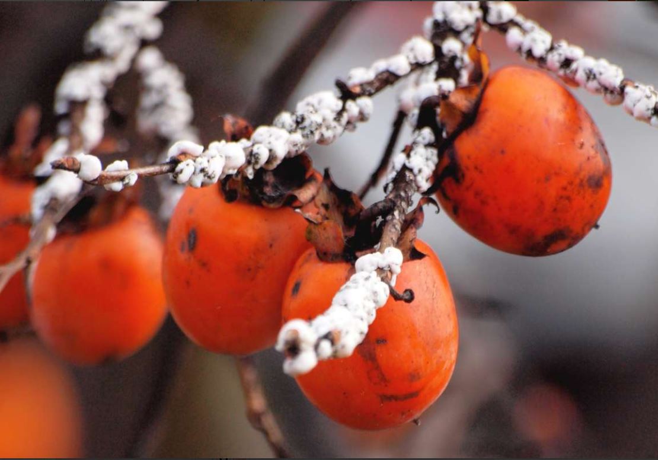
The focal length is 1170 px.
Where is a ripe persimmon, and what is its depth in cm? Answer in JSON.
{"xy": [526, 168], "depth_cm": 28.9}
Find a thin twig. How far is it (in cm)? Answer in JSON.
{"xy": [117, 175], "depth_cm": 22.7}
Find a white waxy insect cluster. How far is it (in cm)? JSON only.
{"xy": [272, 140], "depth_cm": 27.2}
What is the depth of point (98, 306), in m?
0.372
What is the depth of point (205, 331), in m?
0.307
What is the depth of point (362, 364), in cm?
26.5
